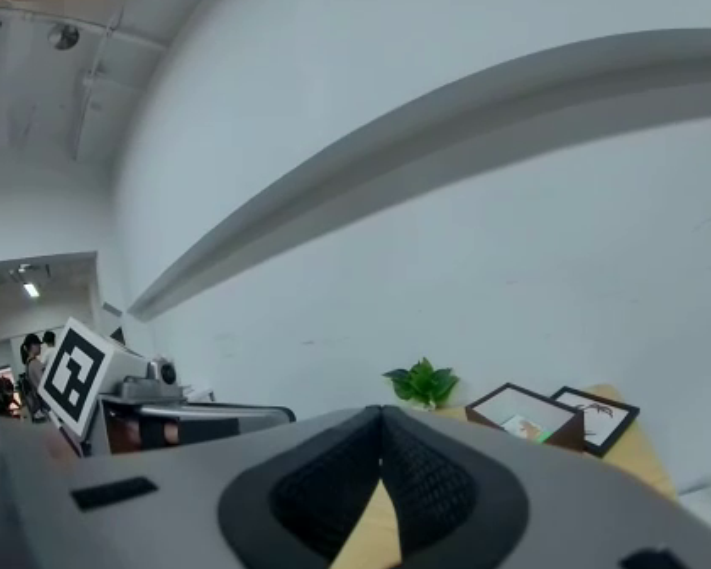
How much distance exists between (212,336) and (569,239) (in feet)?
5.330

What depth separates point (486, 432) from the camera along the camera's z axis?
79 millimetres

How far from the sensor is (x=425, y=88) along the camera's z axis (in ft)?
1.453

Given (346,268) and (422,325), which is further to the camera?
(346,268)

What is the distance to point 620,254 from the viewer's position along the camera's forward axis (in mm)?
404

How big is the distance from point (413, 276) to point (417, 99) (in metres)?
0.439

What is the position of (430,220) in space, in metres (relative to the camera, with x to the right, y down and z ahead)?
(0.196, -0.168, 0.640)

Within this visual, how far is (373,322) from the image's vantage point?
77.9 cm

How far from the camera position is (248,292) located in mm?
1102

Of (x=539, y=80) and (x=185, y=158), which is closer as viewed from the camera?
(x=539, y=80)

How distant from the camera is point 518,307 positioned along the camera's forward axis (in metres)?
0.551

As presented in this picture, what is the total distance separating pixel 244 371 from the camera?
1.228m

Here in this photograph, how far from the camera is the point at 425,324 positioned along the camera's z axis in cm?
68.8

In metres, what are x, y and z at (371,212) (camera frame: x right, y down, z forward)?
(0.045, -0.210, 0.729)

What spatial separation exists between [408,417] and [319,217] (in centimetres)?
79.9

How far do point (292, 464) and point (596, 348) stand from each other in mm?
719

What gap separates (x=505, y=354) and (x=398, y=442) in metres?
0.624

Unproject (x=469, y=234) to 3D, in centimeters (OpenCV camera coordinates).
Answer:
(28.4, -12.5, 59.2)

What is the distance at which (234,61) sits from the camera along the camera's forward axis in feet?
2.560

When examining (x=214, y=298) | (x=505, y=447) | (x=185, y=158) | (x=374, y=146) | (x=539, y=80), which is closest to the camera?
(x=505, y=447)

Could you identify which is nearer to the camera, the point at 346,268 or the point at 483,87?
the point at 483,87

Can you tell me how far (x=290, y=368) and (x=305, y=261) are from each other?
0.457 meters

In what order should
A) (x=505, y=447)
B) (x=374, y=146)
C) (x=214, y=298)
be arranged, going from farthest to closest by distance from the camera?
(x=214, y=298)
(x=374, y=146)
(x=505, y=447)
